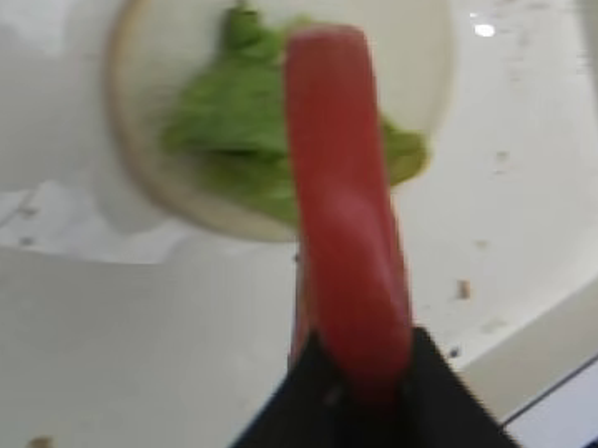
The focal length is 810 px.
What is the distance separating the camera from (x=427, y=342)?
110 millimetres

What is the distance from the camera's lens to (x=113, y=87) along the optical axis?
205 millimetres

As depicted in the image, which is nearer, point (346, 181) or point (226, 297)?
point (346, 181)

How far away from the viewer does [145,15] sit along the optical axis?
198 mm

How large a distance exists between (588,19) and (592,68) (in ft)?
0.06

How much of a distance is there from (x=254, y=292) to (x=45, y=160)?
2.78 inches

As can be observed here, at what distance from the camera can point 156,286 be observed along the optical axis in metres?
0.23

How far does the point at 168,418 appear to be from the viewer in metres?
0.25

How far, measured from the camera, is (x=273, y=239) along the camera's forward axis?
0.23 metres

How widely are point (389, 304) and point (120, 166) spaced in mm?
136

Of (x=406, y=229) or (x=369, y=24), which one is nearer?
(x=369, y=24)

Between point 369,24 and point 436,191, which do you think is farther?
point 436,191

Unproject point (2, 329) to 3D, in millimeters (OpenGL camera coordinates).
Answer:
(-76, -27, -221)

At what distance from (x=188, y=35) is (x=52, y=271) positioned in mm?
72

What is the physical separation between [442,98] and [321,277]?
14.6 centimetres

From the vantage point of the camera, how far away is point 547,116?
266 mm

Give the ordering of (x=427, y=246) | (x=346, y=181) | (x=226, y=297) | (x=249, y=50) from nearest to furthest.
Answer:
(x=346, y=181) → (x=249, y=50) → (x=226, y=297) → (x=427, y=246)

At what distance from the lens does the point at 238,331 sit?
0.808 feet

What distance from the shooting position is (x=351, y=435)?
0.10 meters

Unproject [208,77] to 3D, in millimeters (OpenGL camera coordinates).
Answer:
(-22, 35, -196)

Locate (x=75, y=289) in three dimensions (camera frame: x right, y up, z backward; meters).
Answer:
(-0.059, -0.017, -0.225)

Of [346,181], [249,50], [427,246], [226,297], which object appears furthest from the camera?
[427,246]

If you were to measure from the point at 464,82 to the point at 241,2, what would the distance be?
81mm
